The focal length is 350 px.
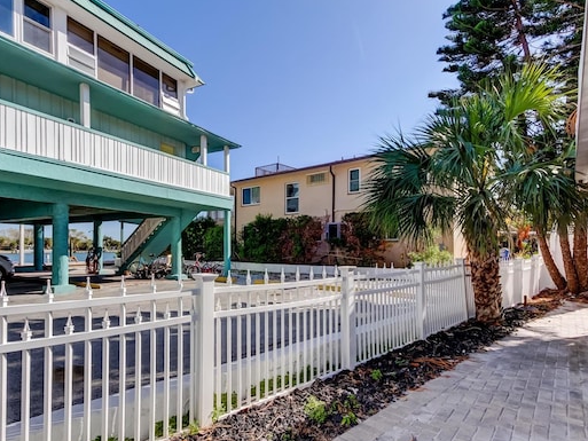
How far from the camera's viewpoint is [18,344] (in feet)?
6.26

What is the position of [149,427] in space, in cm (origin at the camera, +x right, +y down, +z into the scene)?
(-113, 162, 264)

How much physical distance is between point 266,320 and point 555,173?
18.3 ft

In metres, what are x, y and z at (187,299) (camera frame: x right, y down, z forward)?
(-0.91, 0.67, 2.90)

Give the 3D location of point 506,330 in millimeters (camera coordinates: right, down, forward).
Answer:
(3904, 2045, 6821)

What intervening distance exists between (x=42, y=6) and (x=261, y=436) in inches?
443

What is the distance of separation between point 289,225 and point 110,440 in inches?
601

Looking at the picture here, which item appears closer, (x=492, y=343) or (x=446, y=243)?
(x=492, y=343)

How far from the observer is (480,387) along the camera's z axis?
419 centimetres

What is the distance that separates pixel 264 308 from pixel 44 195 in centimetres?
770

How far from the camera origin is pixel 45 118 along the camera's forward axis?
23.8ft

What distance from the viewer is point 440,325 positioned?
6.58 meters

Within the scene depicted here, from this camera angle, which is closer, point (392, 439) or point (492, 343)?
point (392, 439)

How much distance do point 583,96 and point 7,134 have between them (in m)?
9.19

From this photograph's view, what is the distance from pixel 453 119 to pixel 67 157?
26.8 feet

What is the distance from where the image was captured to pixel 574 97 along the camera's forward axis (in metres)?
7.20

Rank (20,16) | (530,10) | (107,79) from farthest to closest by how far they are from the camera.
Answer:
1. (530,10)
2. (107,79)
3. (20,16)

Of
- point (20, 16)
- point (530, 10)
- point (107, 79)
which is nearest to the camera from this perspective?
point (20, 16)

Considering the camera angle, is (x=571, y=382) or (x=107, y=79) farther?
(x=107, y=79)

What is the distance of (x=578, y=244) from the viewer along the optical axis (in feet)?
37.2

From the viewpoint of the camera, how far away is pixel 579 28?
42.1ft

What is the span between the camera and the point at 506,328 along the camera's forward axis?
698 cm

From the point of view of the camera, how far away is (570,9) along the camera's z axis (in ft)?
43.0
